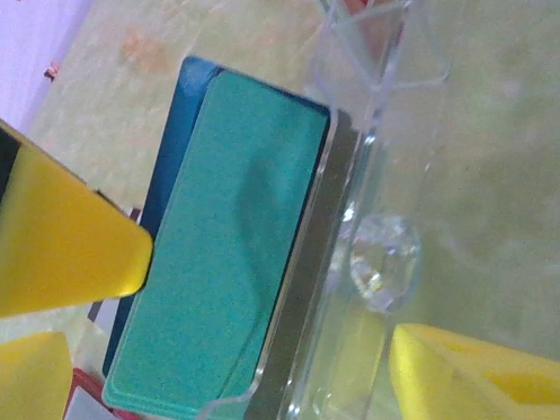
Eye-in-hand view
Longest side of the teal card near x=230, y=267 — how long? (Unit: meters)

0.090 meters.

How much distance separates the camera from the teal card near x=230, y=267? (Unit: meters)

0.114 meters.

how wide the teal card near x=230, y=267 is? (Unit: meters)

0.035 meters.

